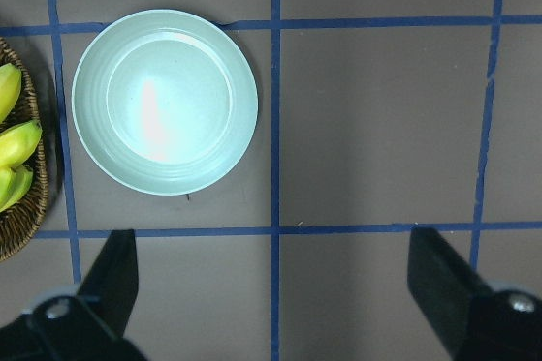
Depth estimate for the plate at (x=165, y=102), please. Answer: The camera is 49.4 centimeters from the plate at (x=165, y=102).
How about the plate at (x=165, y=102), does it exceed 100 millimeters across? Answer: Yes
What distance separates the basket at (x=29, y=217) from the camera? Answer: The basket at (x=29, y=217) sits about 49.5 centimeters away.
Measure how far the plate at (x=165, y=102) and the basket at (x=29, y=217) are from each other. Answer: Around 19.5 centimeters, point to point.
